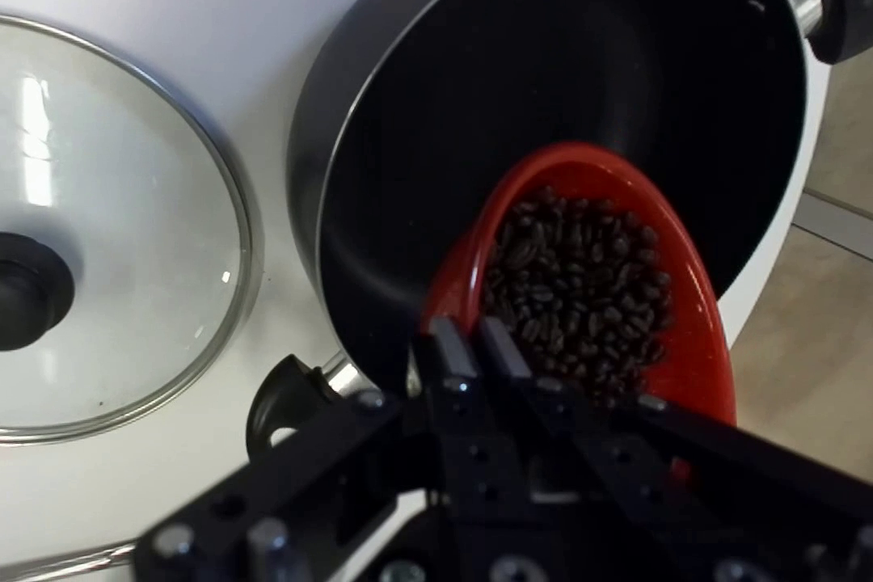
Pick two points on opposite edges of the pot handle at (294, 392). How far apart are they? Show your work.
True size ≈ 5.8 cm
Edges: (246, 422), (348, 360)
Size in the image = √((348 − 246)² + (422 − 360)²) = 119 px
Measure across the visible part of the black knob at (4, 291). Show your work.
True size ≈ 5.5 cm
Edges: (4, 233), (4, 350)
Size in the image = 350 − 233 = 117 px
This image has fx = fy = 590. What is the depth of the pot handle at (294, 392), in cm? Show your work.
Distance = focal length × true size / size in the image = 590 × 5.8 / 119 = 28.8 cm
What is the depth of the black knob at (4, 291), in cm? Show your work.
Distance = focal length × true size / size in the image = 590 × 5.5 / 117 = 27.7 cm
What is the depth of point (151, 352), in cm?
36.8
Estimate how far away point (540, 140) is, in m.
0.369
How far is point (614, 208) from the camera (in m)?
0.228
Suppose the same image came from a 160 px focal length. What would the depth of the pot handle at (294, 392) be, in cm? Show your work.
Distance = focal length × true size / size in the image = 160 × 5.8 / 119 = 7.8 cm
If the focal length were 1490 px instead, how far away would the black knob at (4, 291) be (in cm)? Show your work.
Distance = focal length × true size / size in the image = 1490 × 5.5 / 117 = 70.0 cm
